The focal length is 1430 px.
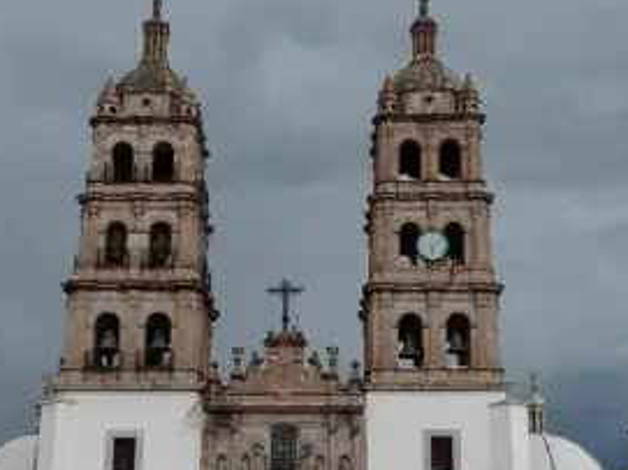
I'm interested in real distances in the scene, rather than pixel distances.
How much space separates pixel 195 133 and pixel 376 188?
4.66 metres

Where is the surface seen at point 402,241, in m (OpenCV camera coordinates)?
(2.13, 0.17, 34.69)

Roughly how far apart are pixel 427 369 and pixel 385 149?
5518 mm

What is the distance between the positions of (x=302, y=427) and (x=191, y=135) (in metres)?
7.64

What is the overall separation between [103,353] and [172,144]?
539cm

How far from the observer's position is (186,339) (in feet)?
110

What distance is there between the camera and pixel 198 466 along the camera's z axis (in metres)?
33.6

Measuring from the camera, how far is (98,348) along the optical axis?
3392cm

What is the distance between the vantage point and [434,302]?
111 ft

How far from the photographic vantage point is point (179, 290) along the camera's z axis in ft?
111

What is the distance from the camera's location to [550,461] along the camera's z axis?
3893cm

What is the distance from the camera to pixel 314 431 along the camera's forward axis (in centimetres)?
3431

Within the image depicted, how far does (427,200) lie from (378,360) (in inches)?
160

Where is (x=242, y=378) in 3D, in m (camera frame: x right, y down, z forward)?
(-1.76, 3.51, 34.84)

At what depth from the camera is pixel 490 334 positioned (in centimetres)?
3378

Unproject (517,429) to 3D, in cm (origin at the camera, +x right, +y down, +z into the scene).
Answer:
(473, 452, 3328)

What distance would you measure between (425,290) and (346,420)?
3.64 meters

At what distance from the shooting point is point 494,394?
33.4 m
